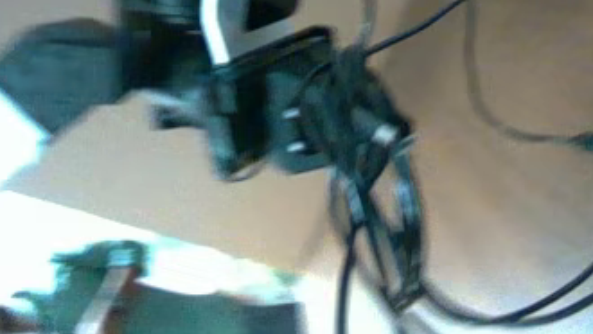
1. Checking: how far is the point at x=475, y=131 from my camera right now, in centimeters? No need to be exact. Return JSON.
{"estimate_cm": 51}
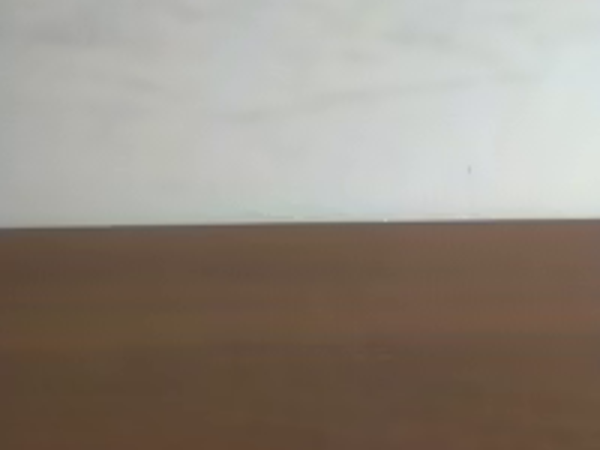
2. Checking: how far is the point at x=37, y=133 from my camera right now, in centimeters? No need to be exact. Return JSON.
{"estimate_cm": 62}
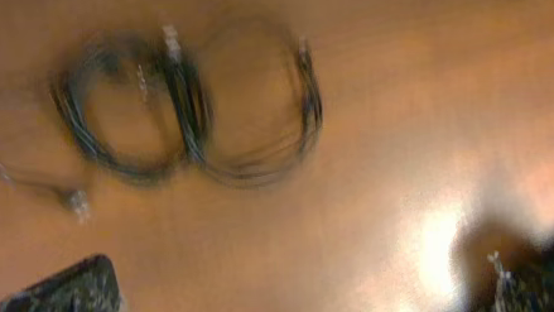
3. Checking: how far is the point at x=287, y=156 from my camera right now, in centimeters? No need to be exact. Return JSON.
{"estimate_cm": 41}
